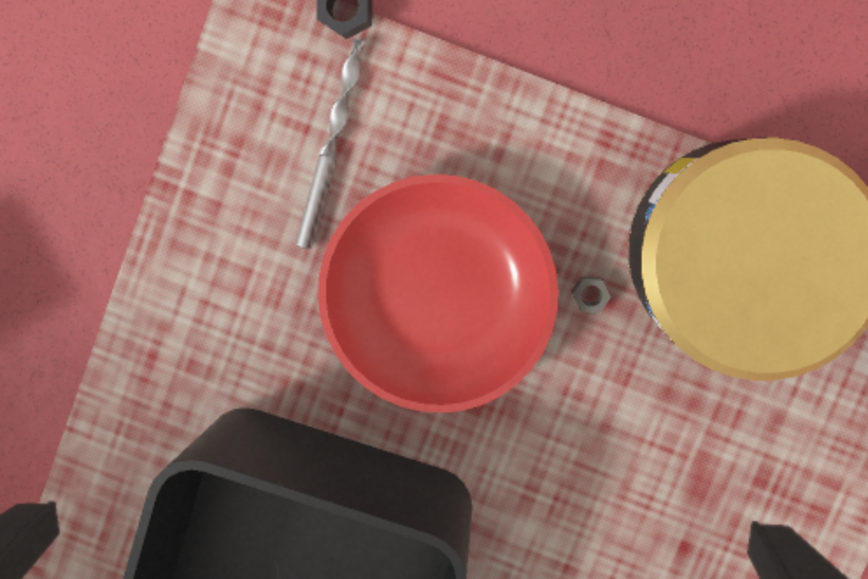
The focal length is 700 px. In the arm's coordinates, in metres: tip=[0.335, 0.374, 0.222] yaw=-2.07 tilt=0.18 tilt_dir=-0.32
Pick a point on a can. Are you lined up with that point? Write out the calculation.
Can: at (760, 257)
Where the gripper would land: (464, 294)
Error right in the picture ≈ 0.103 m
Error up in the picture ≈ 0.023 m
Picture right, in the arm's axes = (cos(yaw), sin(yaw)) = (cos(-2.07), sin(-2.07)) = (-0.479, -0.878)
Picture up, in the arm's axes = (-sin(yaw), cos(yaw)) = (0.878, -0.479)
Move = error right × picture right + error up × picture up = 0.103 × (-0.479, -0.878) + 0.023 × (0.878, -0.479) = (-0.029, -0.101) m
Target = tip + move = (0.335, 0.374) + (-0.029, -0.101) = (0.306, 0.273) m
Length of the move = √((-0.029)² + (-0.101)²) = 0.105 m
Lined up (within 0.02 m)? 0.105 ≥ 0.02, so no
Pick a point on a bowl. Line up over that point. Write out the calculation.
Bowl: at (437, 293)
Where the gripper would land: (464, 294)
Error right in the picture ≈ -0.010 m
Error up in the picture ≈ 0.000 m
Picture right, in the arm's axes = (cos(yaw), sin(yaw)) = (cos(-2.07), sin(-2.07)) = (-0.479, -0.878)
Picture up, in the arm's axes = (-sin(yaw), cos(yaw)) = (0.878, -0.479)
Move = error right × picture right + error up × picture up = -0.010 × (-0.479, -0.878) + 0.000 × (0.878, -0.479) = (0.005, 0.009) m
Target = tip + move = (0.335, 0.374) + (0.005, 0.009) = (0.340, 0.383) m
Length of the move = √(0.005² + 0.009²) = 0.010 m
Lined up before moving (within 0.02 m)? 0.010 < 0.02, so yes
